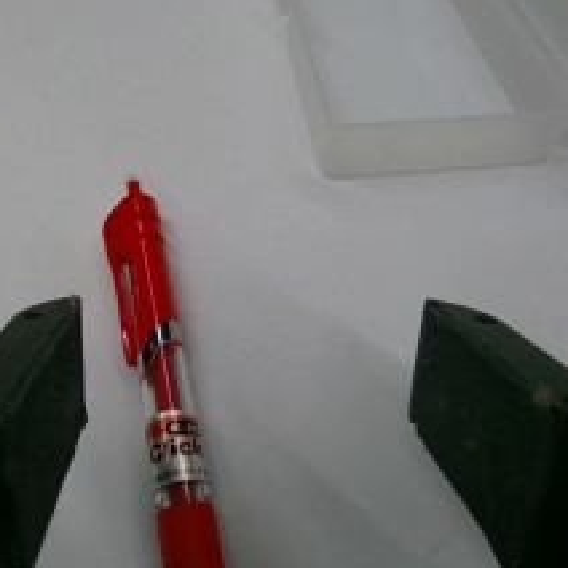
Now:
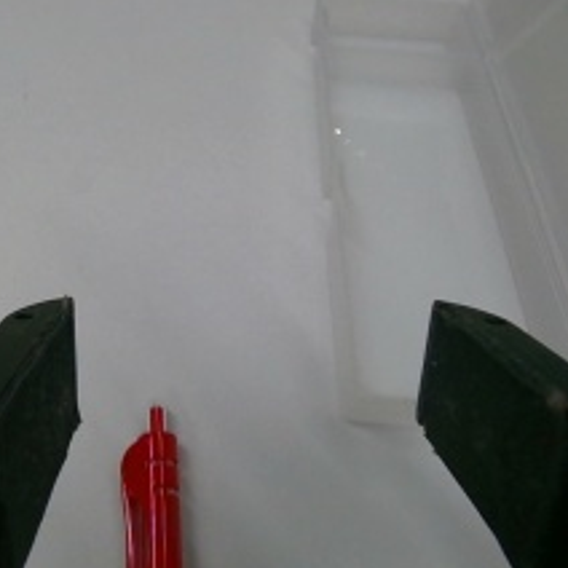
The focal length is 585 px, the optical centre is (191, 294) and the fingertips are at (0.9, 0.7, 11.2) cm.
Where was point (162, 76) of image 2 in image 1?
out of view
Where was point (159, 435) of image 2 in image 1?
[141, 197]
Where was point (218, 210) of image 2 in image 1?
[176, 38]
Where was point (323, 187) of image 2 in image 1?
[278, 7]
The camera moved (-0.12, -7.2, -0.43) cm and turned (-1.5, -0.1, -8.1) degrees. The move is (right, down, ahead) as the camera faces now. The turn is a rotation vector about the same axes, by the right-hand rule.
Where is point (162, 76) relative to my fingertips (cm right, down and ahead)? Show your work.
In image 1: out of view, so can't triangulate
Estimated depth ≈ 27.1 cm
Right of the camera = (x - centre x) × depth / focal length = (162 - 191) × 27.1 / 585 = -1.3 cm
Down from the camera = (y - centre y) × depth / focal length = (76 - 294) × 27.1 / 585 = -10.1 cm
From the fingertips = (right, down, depth) - fingertips = (-1.3, -10.1, 27.1) - (0.9, 0.7, 11.2) = (-2.2, -10.8, 15.9) cm
Between the fingers? no
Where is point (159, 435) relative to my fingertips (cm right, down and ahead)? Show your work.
In image 1: (141, 197)
Lens distortion: small
Without the rotation = (141, 197) rotated by (1.5, 0.1, 8.1) degrees = (157, 175)
Disparity in y = 175 - 435 = -260 px
Pixels from centre = 175 - 294 = -119 px
Depth = (focal length × move down - pixels from centre × move ahead) / disparity = (585 × (-7.2) - (-119) × (-0.43)) / (-260) = (-4212 - 51.17) / (-260) = -4263.17 / (-260) = 16.4 cm
Right of the camera = (x - centre x) × depth / focal length = (159 - 191) × 16.4 / 585 = -0.9 cm
Down from the camera = (y - centre y) × depth / focal length = (435 - 294) × 16.4 / 585 = 4.0 cm
From the fingertips = (right, down, depth) - fingertips = (-0.9, 4.0, 16.4) - (0.9, 0.7, 11.2) = (-1.8, 3.3, 5.2) cm
Between the fingers? no
